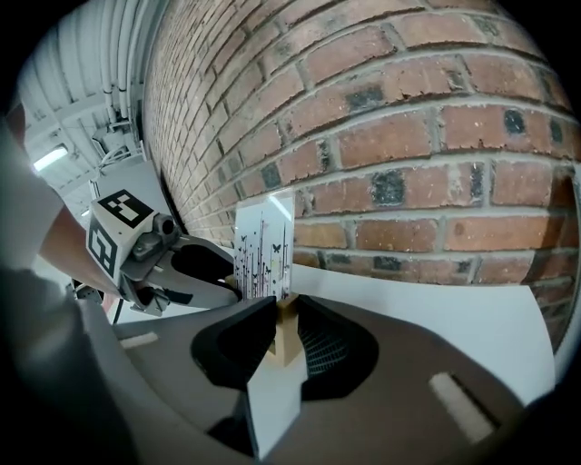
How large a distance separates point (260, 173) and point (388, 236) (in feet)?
0.79

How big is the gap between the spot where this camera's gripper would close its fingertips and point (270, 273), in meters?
0.02

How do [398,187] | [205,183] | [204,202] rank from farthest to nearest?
[204,202]
[205,183]
[398,187]

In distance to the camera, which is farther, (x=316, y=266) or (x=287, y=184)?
(x=316, y=266)

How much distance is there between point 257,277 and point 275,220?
0.06m

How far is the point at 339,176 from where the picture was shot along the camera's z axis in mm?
168

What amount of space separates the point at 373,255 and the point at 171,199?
1.54m

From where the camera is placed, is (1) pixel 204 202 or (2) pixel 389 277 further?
(1) pixel 204 202

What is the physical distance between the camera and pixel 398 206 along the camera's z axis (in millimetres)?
139

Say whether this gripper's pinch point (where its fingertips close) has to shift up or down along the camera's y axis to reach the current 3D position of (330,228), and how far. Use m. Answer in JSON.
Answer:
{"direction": "up", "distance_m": 0.058}

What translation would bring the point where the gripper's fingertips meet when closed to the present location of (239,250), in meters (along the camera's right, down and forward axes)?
(-0.048, -0.032, 0.040)

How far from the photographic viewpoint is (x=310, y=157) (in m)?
0.18

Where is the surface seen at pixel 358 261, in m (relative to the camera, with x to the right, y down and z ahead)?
(0.114, 0.049, 0.208)

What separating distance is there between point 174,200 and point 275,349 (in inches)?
52.61

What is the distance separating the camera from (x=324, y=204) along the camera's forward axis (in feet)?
0.66

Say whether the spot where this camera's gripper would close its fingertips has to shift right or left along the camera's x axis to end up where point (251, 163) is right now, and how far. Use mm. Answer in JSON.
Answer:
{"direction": "left", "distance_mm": 66}

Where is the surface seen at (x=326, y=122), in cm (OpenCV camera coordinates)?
(4.8, -13.7, 14.2)

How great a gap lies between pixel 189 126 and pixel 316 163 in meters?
0.48

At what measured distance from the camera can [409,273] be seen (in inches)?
6.24

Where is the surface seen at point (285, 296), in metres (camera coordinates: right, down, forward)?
(-0.003, 0.057, 0.112)

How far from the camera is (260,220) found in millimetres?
129

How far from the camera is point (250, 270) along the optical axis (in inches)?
5.28

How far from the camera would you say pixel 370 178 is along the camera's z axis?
0.476 ft

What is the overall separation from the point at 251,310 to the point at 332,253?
0.19m

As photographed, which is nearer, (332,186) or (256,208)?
(256,208)

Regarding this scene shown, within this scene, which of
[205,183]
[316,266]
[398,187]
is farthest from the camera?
[205,183]

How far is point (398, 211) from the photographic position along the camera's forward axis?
0.14 meters
